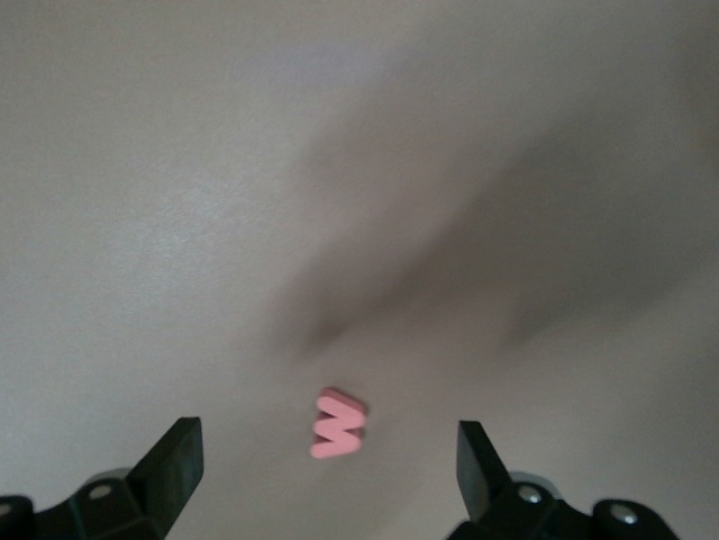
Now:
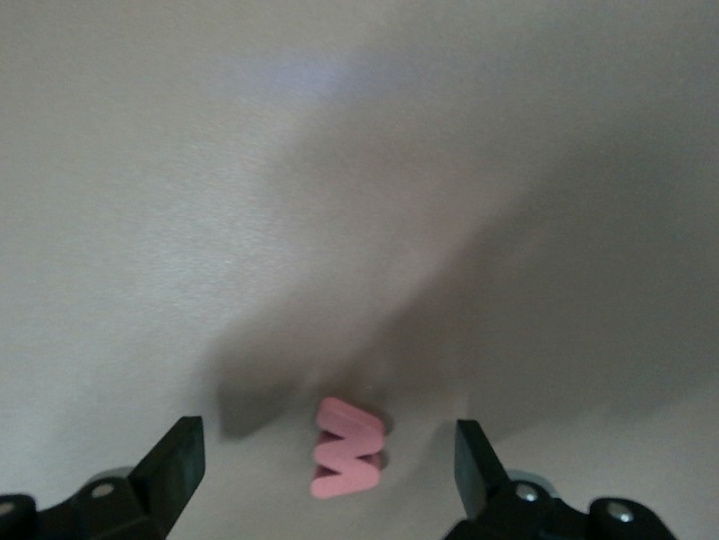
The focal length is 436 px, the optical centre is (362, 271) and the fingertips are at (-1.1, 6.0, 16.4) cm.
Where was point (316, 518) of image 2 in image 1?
[313, 471]
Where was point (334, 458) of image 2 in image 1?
[328, 430]
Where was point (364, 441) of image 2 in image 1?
[351, 419]
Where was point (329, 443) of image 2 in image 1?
[325, 420]
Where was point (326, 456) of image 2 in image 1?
[322, 429]
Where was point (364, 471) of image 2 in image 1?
[351, 440]
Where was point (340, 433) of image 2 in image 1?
[334, 414]
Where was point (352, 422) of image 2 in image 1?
[343, 406]
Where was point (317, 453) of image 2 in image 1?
[315, 427]
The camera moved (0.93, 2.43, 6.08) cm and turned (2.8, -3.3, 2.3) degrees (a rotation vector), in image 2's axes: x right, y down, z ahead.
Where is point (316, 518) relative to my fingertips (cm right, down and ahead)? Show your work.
In image 1: (313, 471)
Lens distortion: small
Without the rotation = (313, 471) rotated by (-2.8, 3.3, -2.3) degrees = (346, 498)
Parallax in x = 346 − 316 = 30 px
Pixels from centre = 346 − 362 = -16 px
Depth = (focal length × move right − pixels from centre × move ahead) / parallax = (436 × 0.93 − (-16) × 6.08) / 30 = (405.48 − (-97.28)) / 30 = 502.76 / 30 = 16.8 cm
Right of the camera = (x − centre x) × depth / focal length = (316 − 362) × 16.8 / 436 = -1.8 cm
Down from the camera = (y − centre y) × depth / focal length = (518 − 271) × 16.8 / 436 = 9.5 cm
Offset = (right, down, depth) − fingertips = (-1.8, 9.5, 16.8) − (-1.1, 6.0, 16.4) = (-0.7, 3.5, 0.4) cm
Between the fingers? no
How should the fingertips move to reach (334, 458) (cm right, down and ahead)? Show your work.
In image 1: (328, 430)
Lens distortion: small
Without the rotation = (328, 430) rotated by (-2.8, 3.3, -2.3) degrees = (360, 455)
Parallax in x = 360 − 334 = 26 px
Pixels from centre = 360 − 362 = -2 px
Depth = (focal length × move right − pixels from centre × move ahead) / parallax = (436 × 0.93 − (-2) × 6.08) / 26 = (405.48 − (-12.16)) / 26 = 417.64 / 26 = 16.1 cm
Right of the camera = (x − centre x) × depth / focal length = (334 − 362) × 16.1 / 436 = -1.0 cm
Down from the camera = (y − centre y) × depth / focal length = (458 − 271) × 16.1 / 436 = 6.9 cm
Offset = (right, down, depth) − fingertips = (-1.0, 6.9, 16.1) − (-1.1, 6.0, 16.4) = (0.1, 0.9, -0.3) cm
Between the fingers? yes
